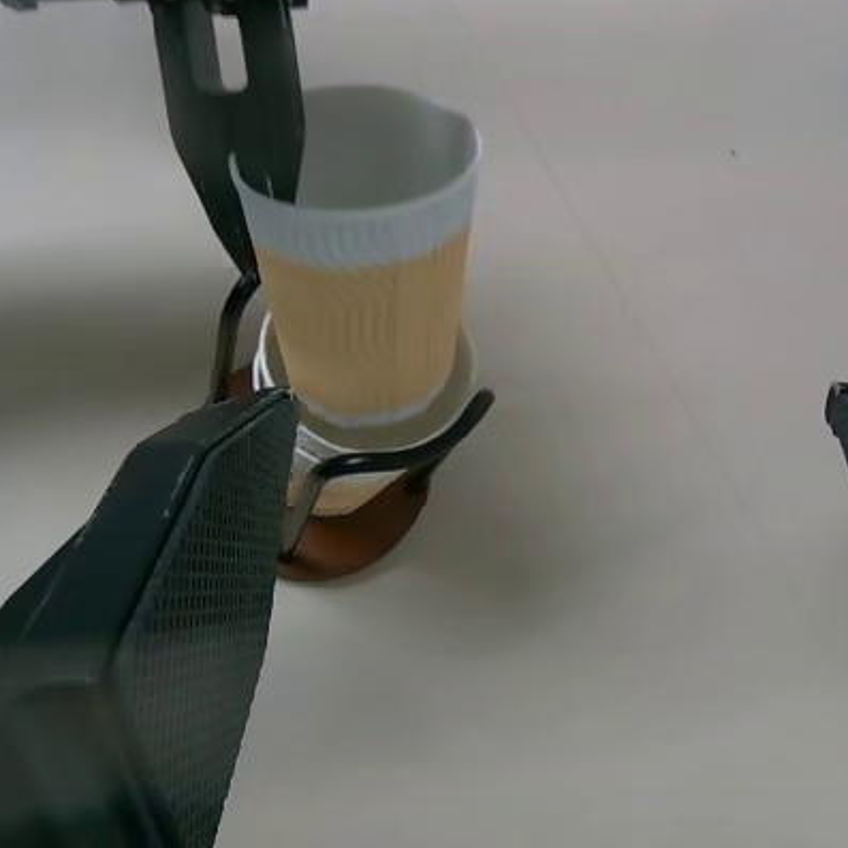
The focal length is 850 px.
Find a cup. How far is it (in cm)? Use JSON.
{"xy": [359, 259], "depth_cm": 22.3}
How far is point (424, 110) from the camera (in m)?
0.24
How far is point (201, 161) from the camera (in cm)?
22.8
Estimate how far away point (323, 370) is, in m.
0.26
